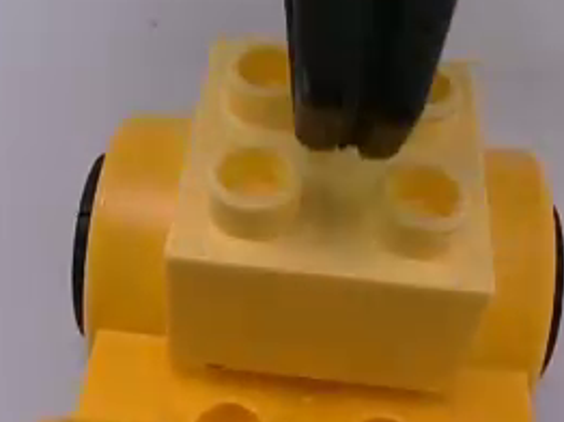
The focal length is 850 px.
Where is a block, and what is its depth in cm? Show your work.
Pixel: (323, 268)
Endpoints: (177, 198), (489, 233)
Span in pixels = √((489 - 177)² + (233 - 198)²) = 314 px
Actual span ≈ 3.1 cm
Distance from the camera = focal length × actual span / span in pixels = 850 × 3.1 / 314 = 8.4 cm
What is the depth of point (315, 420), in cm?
9.2
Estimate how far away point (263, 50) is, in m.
0.094
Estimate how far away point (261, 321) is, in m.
0.086
